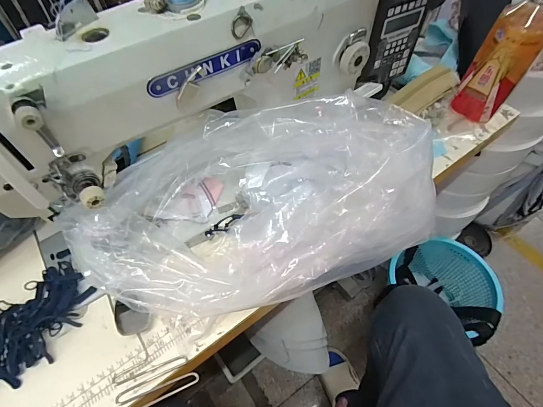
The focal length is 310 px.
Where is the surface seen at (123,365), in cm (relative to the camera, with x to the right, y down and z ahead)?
(-15.3, 16.7, 31.3)

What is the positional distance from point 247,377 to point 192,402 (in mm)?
167

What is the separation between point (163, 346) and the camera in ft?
1.06

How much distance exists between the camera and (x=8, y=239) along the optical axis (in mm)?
367

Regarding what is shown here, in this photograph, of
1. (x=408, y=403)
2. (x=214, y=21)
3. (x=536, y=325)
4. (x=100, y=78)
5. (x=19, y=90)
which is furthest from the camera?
(x=536, y=325)

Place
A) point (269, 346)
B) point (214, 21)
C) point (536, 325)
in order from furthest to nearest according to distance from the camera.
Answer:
point (536, 325)
point (269, 346)
point (214, 21)

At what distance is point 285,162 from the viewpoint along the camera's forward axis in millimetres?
383

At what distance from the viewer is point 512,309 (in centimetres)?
100.7

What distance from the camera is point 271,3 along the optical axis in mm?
294

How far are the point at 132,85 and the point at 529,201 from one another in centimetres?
113.2

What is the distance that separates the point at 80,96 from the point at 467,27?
600mm

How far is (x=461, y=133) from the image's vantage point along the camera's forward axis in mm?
486

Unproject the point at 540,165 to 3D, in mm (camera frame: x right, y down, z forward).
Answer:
(727, -103, 877)

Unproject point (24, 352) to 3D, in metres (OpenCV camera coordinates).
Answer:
(-0.254, 0.153, 0.308)

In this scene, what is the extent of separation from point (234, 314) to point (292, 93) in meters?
0.27

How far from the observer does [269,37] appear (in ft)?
1.03

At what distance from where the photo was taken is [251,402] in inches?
34.82

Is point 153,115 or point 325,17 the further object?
point 325,17

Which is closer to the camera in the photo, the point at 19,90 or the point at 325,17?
the point at 19,90

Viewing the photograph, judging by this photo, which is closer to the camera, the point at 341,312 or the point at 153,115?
the point at 153,115

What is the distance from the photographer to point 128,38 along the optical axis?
251 millimetres

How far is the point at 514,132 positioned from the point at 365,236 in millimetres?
536

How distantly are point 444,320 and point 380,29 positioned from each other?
1.458 feet
